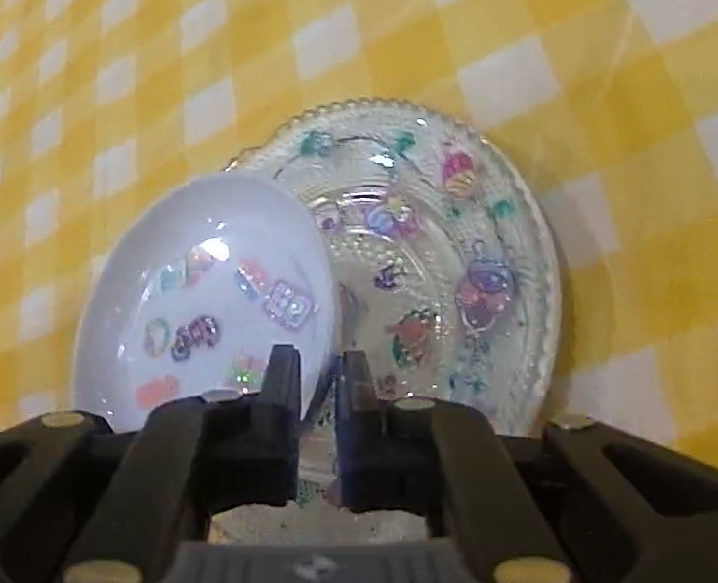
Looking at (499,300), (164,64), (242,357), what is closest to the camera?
(242,357)

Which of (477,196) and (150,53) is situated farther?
(150,53)

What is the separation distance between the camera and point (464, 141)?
0.210 m

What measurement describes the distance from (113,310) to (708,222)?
0.164 metres

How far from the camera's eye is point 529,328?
0.625ft

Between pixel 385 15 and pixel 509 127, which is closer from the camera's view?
pixel 509 127

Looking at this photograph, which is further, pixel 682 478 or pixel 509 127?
pixel 509 127

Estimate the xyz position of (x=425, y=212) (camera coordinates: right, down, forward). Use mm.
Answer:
(20, -23, 217)

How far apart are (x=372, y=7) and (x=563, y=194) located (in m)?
0.115

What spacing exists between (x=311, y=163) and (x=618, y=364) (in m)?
0.123

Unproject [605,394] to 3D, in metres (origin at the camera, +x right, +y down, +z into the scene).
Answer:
(0.066, 0.029, 0.190)

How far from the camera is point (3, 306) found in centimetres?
36.0

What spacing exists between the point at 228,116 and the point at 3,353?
176 millimetres

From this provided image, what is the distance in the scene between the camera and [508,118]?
22.6cm

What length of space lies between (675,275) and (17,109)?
0.387 meters

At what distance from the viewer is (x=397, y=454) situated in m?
0.098

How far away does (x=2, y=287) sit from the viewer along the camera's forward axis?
0.366m

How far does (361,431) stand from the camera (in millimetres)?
103

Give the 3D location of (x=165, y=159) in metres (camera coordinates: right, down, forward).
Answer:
(-0.086, -0.058, 0.314)

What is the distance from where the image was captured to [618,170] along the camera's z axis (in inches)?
7.97

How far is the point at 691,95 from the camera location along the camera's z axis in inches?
7.64

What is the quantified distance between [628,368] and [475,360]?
0.139 feet

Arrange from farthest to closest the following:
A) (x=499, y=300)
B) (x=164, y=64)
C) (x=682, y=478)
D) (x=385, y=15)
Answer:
(x=164, y=64)
(x=385, y=15)
(x=499, y=300)
(x=682, y=478)
